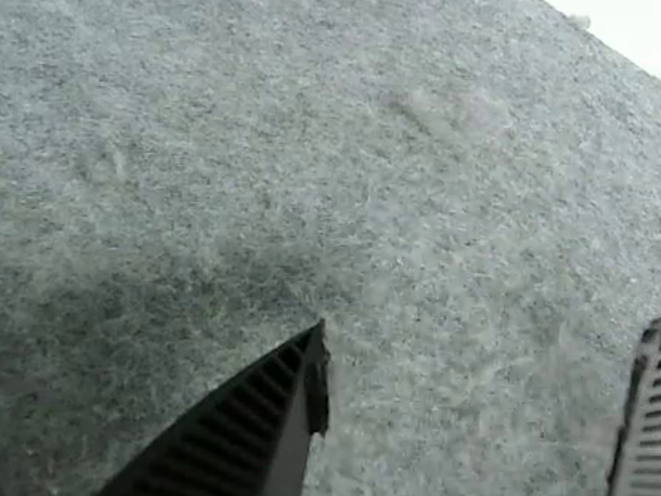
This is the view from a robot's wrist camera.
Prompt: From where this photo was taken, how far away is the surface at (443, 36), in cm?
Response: 33.6 centimeters

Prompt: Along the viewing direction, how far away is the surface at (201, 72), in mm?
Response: 257 millimeters

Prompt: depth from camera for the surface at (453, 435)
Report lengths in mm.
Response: 204 millimeters

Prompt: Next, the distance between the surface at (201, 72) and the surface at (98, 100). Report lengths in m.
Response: 0.043 meters

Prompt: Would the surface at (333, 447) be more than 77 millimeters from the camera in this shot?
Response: Yep

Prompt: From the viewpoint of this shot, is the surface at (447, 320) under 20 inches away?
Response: Yep

